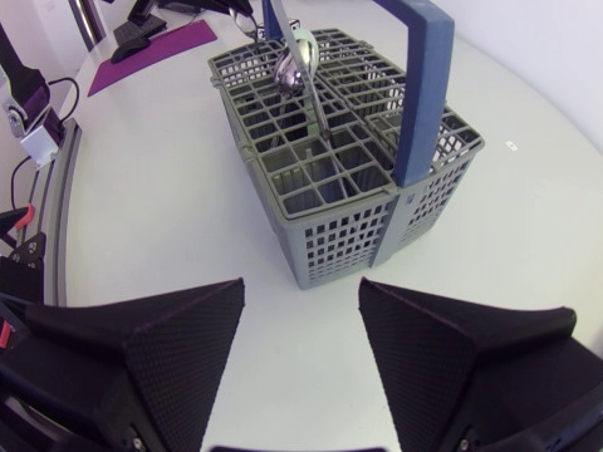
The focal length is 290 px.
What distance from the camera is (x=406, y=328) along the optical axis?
0.074 m

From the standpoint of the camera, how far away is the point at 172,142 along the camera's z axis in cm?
35.5

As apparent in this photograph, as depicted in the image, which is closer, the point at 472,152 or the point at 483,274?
the point at 472,152

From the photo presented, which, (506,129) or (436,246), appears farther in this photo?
(506,129)

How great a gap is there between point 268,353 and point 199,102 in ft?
1.236

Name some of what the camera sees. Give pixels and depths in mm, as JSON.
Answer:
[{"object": "basket", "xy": [342, 163], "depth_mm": 160}]

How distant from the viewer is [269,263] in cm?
25.8

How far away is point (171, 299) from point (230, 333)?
3.9 centimetres

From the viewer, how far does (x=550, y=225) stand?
0.822ft

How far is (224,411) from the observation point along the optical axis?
19.0 centimetres

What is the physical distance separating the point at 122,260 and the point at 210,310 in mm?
243

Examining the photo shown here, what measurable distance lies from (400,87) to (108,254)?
0.337 metres

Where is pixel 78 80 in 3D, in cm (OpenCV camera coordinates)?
(-66.9, -42.0, 57.2)

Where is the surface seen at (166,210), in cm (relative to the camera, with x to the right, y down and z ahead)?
(-15.2, -1.6, 29.6)

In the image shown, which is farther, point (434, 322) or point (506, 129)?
point (506, 129)

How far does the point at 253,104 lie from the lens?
19.3 cm

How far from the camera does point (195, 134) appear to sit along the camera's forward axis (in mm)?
359

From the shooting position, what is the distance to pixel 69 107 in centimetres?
48.3
